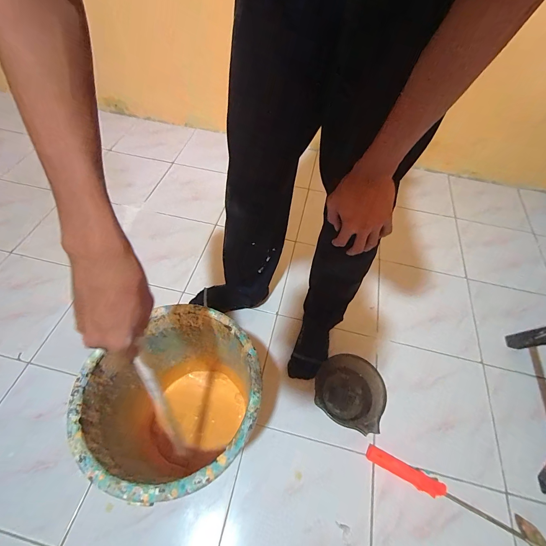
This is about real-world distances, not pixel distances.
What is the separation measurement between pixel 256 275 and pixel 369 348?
1.316 feet

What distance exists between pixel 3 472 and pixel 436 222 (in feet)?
4.79

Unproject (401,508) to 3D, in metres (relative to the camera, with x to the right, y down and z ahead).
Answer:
(0.280, 0.511, 0.649)

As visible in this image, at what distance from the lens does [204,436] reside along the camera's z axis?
695 mm

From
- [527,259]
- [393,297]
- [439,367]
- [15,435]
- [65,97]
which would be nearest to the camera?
[65,97]

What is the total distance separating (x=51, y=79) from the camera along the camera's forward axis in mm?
237

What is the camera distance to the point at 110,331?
282 mm

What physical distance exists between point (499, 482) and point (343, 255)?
0.64m

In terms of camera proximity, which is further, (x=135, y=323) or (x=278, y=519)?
(x=278, y=519)

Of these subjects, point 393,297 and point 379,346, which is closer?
point 379,346

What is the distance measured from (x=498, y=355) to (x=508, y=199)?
2.543 feet

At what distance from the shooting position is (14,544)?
591mm

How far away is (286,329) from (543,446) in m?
0.70

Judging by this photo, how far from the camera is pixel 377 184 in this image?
0.43 m

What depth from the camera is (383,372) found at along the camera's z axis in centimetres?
82.5

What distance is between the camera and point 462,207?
4.060ft

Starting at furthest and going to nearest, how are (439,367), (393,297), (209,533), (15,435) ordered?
(393,297), (439,367), (15,435), (209,533)

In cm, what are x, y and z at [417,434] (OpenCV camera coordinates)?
(37.4, 41.6, 76.7)

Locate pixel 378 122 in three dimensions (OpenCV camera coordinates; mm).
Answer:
(169, -243, 466)

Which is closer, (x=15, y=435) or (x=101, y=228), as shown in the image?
(x=101, y=228)

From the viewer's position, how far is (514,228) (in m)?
1.20

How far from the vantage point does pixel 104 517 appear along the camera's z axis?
622mm

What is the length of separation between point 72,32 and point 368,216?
393 mm
